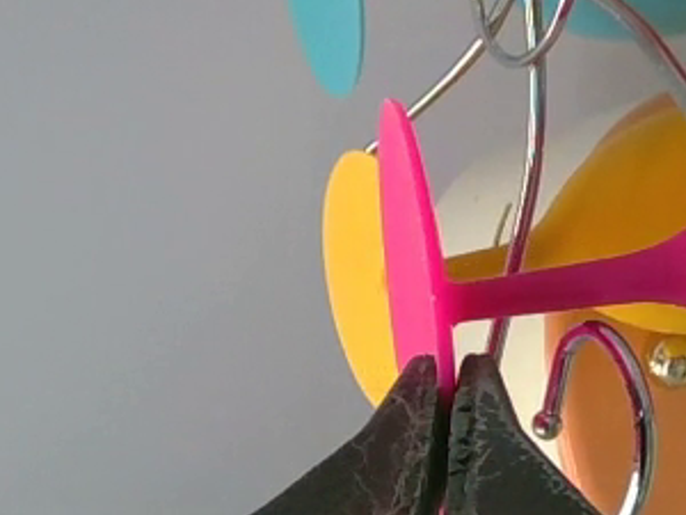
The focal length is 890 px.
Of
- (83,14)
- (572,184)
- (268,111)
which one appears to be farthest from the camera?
(268,111)

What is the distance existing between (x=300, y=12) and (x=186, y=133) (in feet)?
0.849

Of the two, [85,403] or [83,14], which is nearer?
[83,14]

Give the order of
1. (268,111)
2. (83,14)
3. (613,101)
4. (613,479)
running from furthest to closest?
(613,101) > (268,111) > (83,14) > (613,479)

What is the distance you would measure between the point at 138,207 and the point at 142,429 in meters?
0.166

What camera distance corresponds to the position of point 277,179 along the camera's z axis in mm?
584

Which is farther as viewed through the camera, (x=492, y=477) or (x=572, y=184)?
(x=572, y=184)

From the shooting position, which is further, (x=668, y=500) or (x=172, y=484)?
(x=172, y=484)

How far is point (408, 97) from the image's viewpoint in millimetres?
580

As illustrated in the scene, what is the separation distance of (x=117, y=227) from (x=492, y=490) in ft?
1.670

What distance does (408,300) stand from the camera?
0.480 feet

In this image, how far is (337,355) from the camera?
66.1cm

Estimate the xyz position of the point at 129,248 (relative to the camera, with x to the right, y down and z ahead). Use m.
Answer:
(-0.129, -0.006, 0.581)

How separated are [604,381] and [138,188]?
1.094 feet

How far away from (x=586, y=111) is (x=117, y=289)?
1.100ft

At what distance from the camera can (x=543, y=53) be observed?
18.6cm

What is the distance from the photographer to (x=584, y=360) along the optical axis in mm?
328

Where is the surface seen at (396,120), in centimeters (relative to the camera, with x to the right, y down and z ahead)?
(0.9, -2.3, 14.8)

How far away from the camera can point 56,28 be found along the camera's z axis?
20.06 inches

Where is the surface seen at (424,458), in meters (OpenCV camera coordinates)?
(0.009, 0.022, 0.098)

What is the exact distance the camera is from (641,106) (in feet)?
1.114

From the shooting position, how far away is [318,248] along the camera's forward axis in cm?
61.6

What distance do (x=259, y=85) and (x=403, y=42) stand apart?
94 mm
